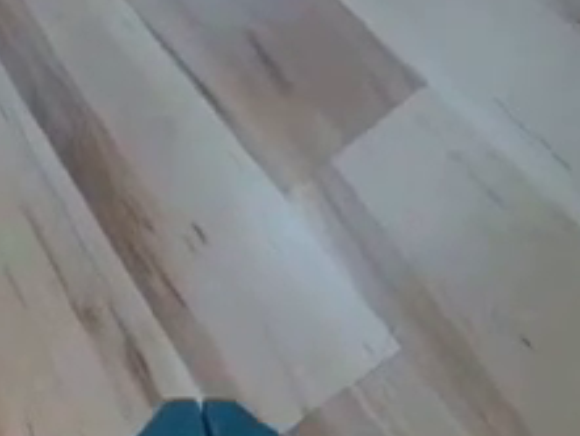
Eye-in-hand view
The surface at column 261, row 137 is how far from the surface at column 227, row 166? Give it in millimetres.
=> 12
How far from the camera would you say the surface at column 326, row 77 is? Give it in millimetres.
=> 233
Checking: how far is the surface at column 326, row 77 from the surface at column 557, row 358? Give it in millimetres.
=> 93
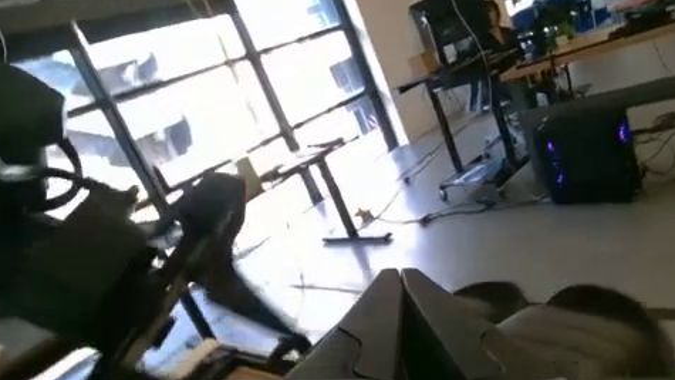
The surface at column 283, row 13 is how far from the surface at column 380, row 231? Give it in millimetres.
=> 2681
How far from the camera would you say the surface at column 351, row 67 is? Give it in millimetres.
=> 5425
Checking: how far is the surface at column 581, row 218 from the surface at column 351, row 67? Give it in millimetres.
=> 3459
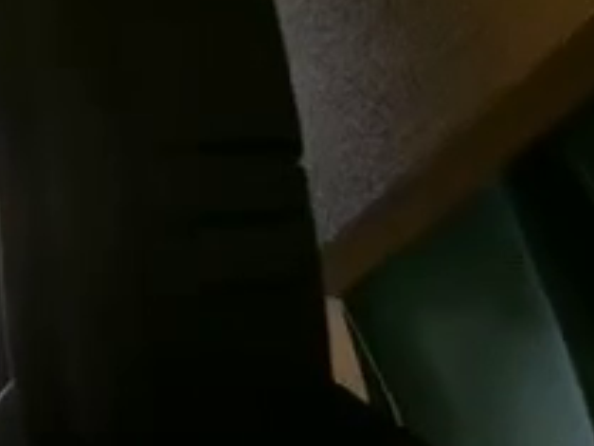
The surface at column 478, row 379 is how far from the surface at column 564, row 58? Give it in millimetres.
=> 205
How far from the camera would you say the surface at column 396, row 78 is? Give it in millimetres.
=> 131
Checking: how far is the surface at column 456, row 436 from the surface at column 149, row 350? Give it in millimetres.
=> 253
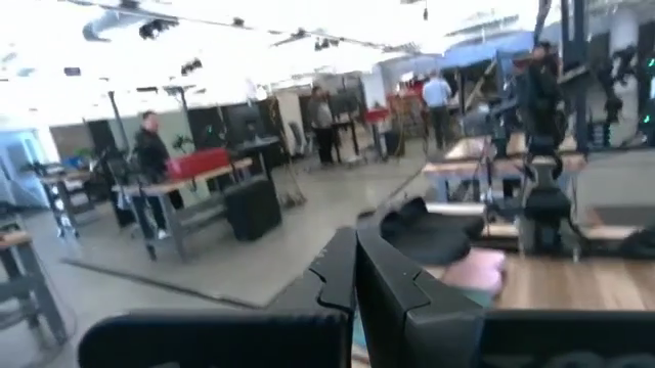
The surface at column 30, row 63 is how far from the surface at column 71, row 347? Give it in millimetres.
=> 3726
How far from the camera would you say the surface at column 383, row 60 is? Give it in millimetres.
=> 5358
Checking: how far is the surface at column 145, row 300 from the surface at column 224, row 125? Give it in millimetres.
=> 2367
